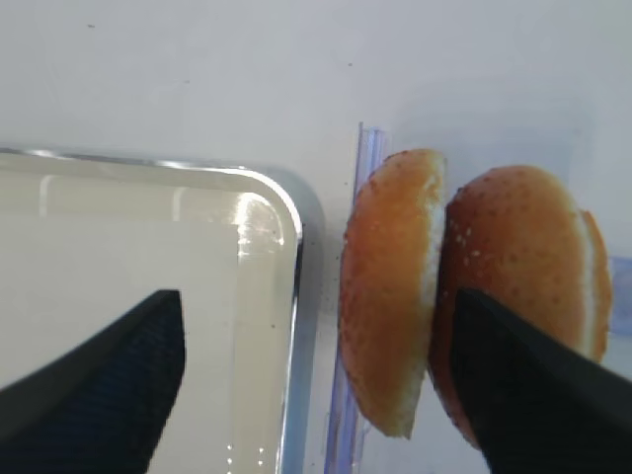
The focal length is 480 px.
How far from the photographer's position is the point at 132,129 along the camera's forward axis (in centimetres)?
23.2

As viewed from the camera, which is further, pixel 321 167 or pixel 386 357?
pixel 321 167

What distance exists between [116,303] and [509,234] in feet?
0.603

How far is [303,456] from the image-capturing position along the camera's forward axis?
0.757ft

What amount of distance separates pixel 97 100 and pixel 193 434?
0.167 metres

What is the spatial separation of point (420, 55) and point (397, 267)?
0.416 feet

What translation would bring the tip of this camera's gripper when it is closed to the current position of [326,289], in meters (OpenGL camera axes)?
(0.004, -0.007, -0.103)

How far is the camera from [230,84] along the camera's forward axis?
0.742ft

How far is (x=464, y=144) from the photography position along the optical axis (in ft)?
0.712

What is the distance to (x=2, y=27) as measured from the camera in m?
0.236

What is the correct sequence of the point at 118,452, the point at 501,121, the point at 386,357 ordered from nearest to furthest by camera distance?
the point at 118,452, the point at 386,357, the point at 501,121

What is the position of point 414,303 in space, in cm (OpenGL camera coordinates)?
(2.5, -2.1, -12.5)

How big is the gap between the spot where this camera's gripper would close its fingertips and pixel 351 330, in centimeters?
2.2

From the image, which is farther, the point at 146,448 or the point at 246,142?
the point at 246,142

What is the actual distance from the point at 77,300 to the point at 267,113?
12.9cm

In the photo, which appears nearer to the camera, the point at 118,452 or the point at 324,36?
the point at 118,452

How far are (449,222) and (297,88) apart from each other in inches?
4.12

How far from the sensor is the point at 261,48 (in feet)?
0.735

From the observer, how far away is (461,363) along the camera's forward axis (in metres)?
0.114

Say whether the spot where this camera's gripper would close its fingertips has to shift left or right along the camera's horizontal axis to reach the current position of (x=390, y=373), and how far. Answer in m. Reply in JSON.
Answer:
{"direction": "right", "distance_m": 0.020}

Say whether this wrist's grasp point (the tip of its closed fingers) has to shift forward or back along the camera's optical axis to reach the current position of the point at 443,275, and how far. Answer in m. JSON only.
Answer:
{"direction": "forward", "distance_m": 0.029}

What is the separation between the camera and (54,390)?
7.4cm

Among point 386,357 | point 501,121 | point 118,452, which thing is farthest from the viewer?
point 501,121

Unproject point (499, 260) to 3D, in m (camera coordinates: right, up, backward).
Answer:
(0.050, -0.011, -0.133)

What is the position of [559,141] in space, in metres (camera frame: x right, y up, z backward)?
(0.105, 0.035, -0.213)

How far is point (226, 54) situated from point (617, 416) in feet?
0.685

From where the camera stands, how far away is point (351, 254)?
144 millimetres
